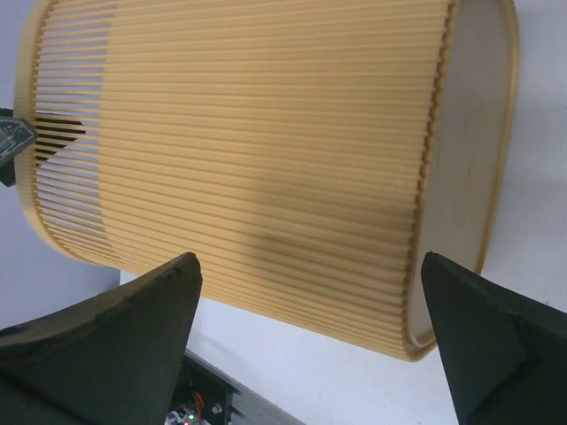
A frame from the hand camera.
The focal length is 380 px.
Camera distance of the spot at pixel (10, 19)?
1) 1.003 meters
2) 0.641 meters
2
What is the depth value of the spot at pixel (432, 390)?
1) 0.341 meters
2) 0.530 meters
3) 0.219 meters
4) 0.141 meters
1
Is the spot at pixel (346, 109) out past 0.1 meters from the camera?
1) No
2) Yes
2
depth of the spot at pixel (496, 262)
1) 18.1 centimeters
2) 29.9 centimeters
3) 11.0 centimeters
2
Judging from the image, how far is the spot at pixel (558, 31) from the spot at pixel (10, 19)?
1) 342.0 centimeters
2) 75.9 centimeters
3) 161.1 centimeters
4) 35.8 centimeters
2
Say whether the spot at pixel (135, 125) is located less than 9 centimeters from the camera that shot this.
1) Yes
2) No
2
